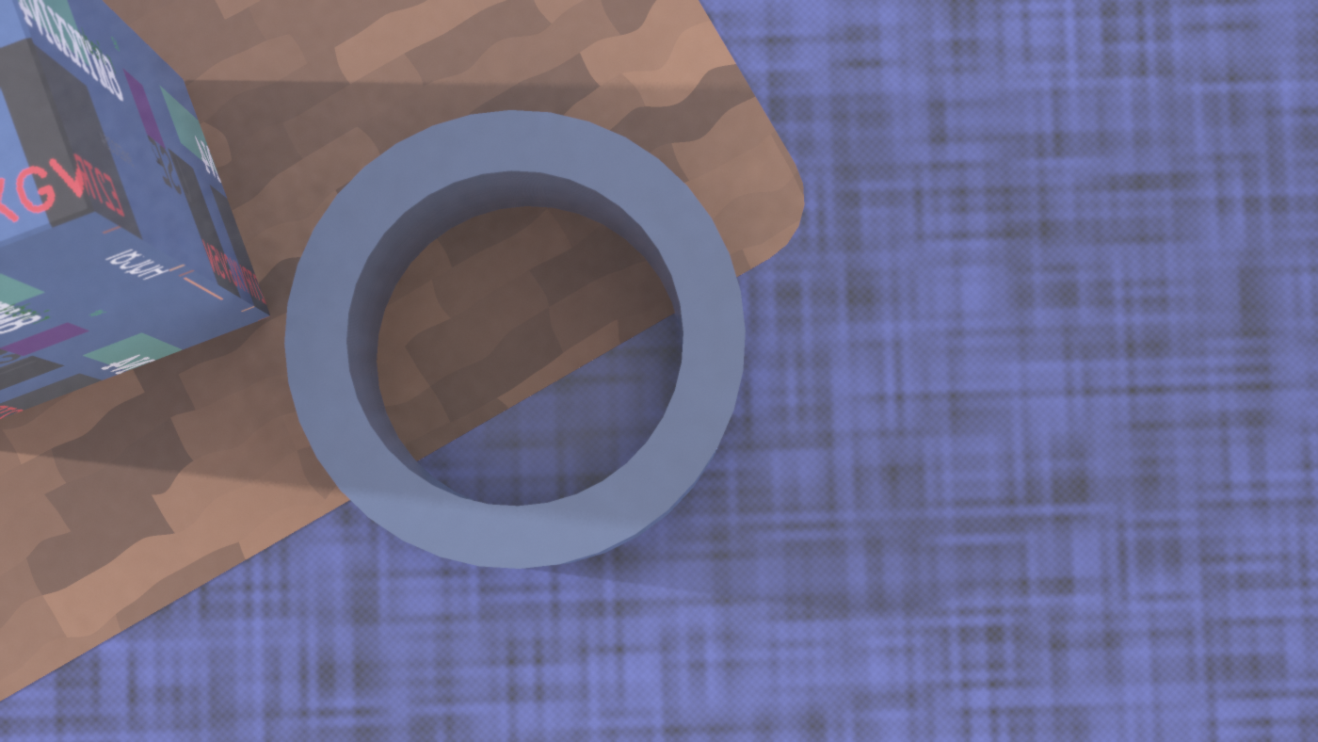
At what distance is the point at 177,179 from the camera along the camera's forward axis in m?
0.45

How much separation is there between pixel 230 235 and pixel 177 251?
7.8cm

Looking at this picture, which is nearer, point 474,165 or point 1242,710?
point 474,165

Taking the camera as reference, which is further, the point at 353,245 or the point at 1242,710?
the point at 1242,710

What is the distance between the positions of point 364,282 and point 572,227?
63 mm

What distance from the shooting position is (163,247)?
0.41 m

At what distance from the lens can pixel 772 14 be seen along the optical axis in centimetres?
52.0

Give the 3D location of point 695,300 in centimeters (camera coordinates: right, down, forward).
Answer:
(0.8, -1.6, 46.5)

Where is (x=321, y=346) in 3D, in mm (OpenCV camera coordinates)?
(-76, -6, 465)

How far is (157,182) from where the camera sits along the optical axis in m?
0.43

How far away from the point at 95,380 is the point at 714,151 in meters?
0.16

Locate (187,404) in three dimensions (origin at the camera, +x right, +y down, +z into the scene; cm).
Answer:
(-11.7, 0.8, 51.2)

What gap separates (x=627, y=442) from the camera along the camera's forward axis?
51.1 cm

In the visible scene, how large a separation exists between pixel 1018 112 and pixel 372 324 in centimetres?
16.9

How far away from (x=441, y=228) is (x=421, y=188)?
0.04 m

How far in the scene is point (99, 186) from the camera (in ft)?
1.21

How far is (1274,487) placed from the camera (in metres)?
0.51

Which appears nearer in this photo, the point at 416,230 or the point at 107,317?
the point at 107,317

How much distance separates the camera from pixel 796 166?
517mm

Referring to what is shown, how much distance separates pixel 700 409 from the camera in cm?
46.3

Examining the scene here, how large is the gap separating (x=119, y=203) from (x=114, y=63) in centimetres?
6.2
